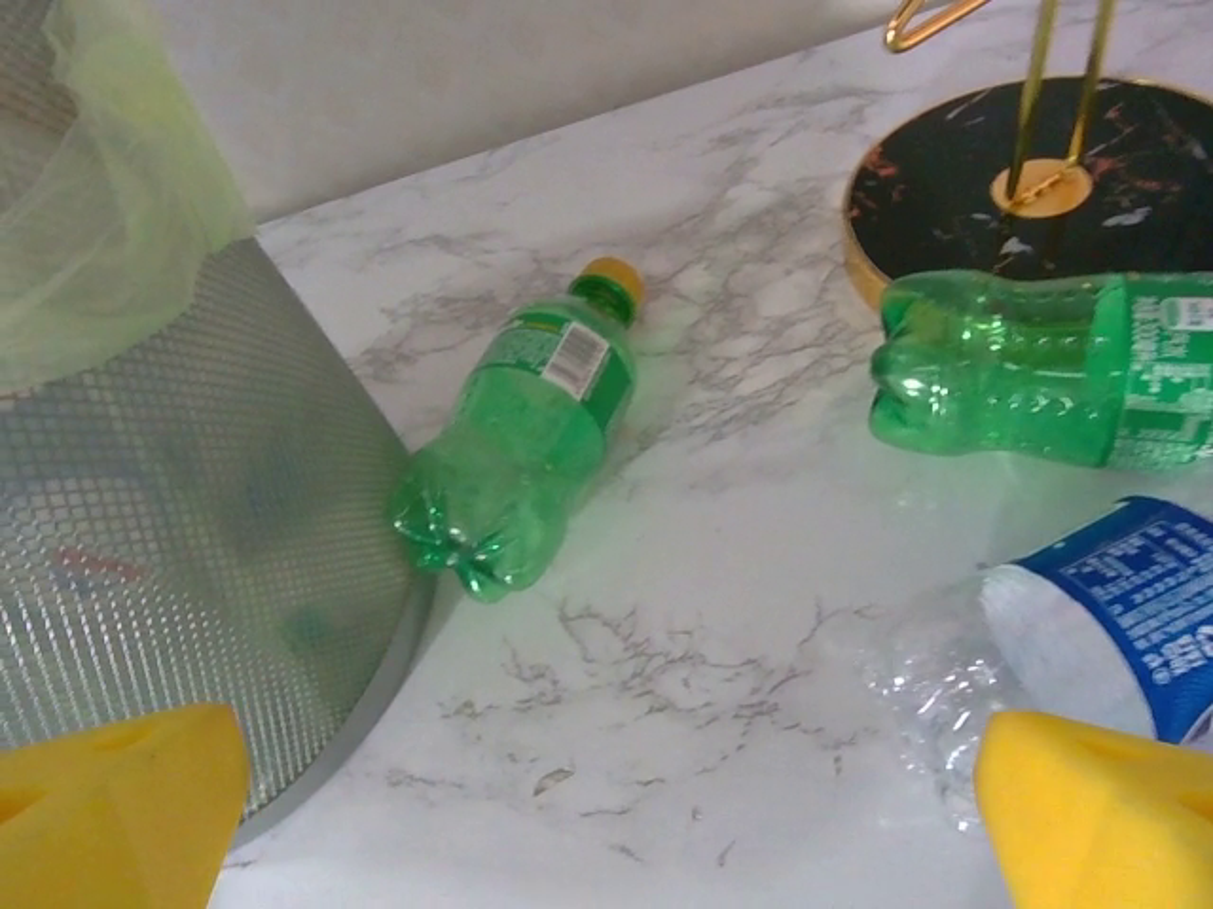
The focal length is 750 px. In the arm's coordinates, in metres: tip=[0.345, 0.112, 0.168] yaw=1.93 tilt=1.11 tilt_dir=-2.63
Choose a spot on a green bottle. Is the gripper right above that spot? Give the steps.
Green bottle: at (486, 497)
Going straight down, the gripper lands at: (772, 904)
Offset right in the image ≈ -0.070 m
Offset up in the image ≈ 0.112 m
Image right, in the arm's axes = (cos(yaw), sin(yaw)) = (cos(1.93), sin(1.93)) = (-0.352, 0.936)
Image up, in the arm's axes = (-sin(yaw), cos(yaw)) = (-0.936, -0.352)
Move = offset right × image right + offset up × image up = -0.070 × (-0.352, 0.936) + 0.112 × (-0.936, -0.352) = (-0.080, -0.105) m
Target = tip + move = (0.345, 0.112) + (-0.080, -0.105) = (0.265, 0.007) m
Length of the move = √((-0.080)² + (-0.105)²) = 0.132 m
Lined up (within 0.02 m)? 0.132 ≥ 0.02, so no
